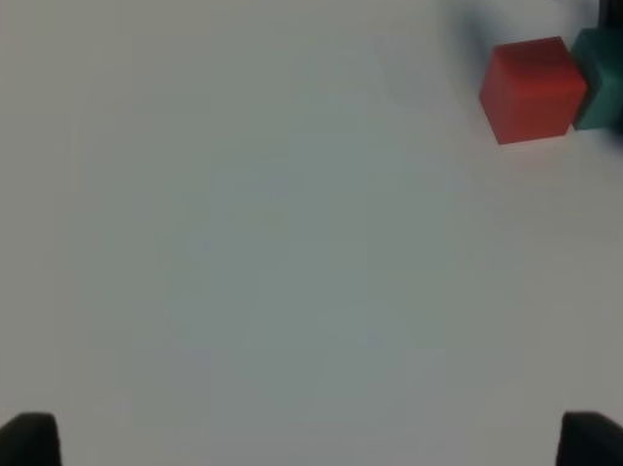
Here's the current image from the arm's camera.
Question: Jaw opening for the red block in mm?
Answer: 58 millimetres

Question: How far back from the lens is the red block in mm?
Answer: 390 millimetres

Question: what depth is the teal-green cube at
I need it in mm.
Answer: 389 millimetres

